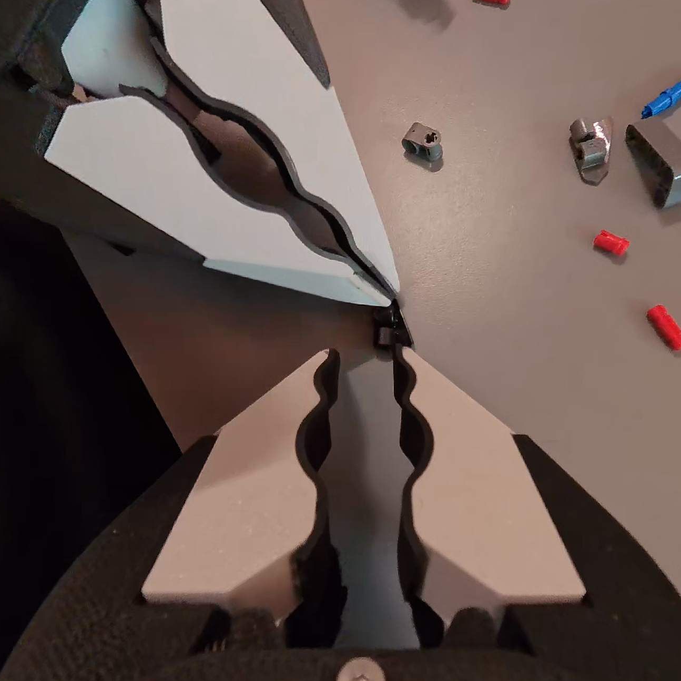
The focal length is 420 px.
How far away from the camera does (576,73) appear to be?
168 mm

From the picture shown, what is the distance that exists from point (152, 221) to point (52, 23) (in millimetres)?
43

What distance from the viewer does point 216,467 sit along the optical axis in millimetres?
84

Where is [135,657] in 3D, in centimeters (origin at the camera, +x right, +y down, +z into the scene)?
(-2.7, 4.2, 5.2)

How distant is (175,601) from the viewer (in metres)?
0.059

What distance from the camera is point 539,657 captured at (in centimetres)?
4.9

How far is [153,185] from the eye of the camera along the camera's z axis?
0.118 meters

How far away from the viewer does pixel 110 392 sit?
0.186 metres

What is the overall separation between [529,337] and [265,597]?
0.120m

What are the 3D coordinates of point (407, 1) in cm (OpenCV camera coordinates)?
(3.0, -14.2, 20.0)

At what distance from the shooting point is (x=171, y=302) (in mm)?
192

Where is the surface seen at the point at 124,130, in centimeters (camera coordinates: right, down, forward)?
(-5.1, -4.9, 11.3)

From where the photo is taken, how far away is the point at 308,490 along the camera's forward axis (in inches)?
3.03

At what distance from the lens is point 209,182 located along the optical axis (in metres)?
0.121
